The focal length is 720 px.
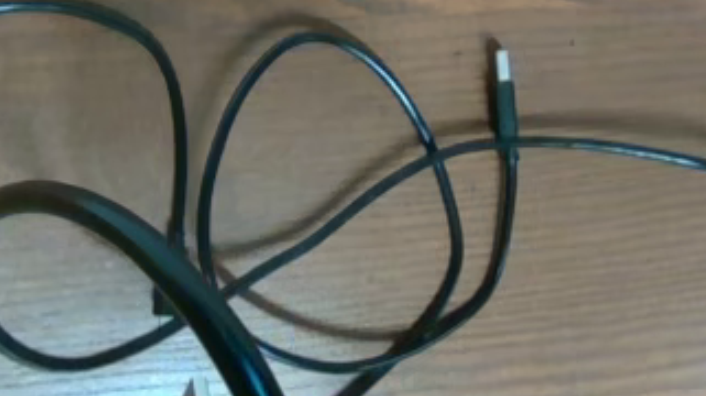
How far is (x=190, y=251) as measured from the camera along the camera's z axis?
254mm

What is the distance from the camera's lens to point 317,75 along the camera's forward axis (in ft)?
0.879

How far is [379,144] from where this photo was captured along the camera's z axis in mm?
276

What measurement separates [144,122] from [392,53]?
97 mm

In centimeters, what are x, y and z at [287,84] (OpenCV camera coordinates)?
(-2.5, -4.2, 26.4)

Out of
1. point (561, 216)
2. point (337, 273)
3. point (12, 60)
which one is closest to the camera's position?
point (12, 60)

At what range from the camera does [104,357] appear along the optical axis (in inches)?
9.65

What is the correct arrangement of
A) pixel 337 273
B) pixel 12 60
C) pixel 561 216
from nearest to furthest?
1. pixel 12 60
2. pixel 337 273
3. pixel 561 216

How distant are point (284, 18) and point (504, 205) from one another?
0.373ft

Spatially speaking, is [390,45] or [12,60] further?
[390,45]

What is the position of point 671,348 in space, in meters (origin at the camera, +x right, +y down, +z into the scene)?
(0.138, 0.066, 0.319)

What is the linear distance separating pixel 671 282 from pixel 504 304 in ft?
0.266

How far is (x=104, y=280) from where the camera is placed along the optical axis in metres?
0.245

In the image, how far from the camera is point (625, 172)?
12.22 inches

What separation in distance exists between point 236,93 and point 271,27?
2.8cm

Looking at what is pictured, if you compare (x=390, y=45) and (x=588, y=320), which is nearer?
(x=390, y=45)

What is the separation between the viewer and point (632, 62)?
0.311 meters

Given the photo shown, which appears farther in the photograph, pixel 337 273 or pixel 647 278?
pixel 647 278

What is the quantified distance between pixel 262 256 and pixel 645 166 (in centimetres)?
16.9

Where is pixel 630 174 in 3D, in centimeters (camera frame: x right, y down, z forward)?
(11.6, -1.0, 31.1)

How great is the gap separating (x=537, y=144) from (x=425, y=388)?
0.108 metres

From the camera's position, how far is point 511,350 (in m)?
0.295

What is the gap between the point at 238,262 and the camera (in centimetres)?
25.9
